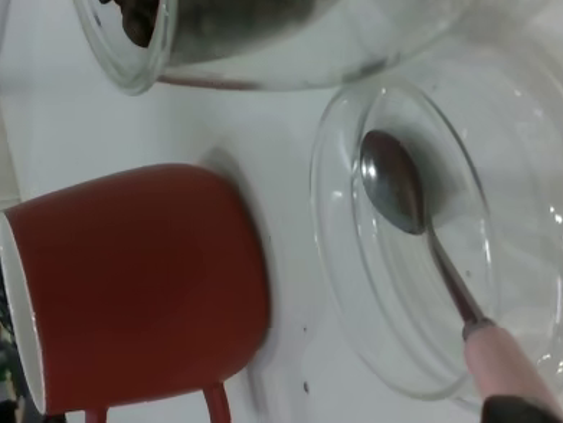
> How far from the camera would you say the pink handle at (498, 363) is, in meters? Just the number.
0.145
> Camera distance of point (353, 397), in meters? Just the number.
0.284
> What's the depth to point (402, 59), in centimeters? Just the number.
21.9
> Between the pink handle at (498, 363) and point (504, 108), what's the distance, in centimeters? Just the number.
6.7
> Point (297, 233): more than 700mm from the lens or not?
No
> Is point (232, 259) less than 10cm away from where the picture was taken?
No
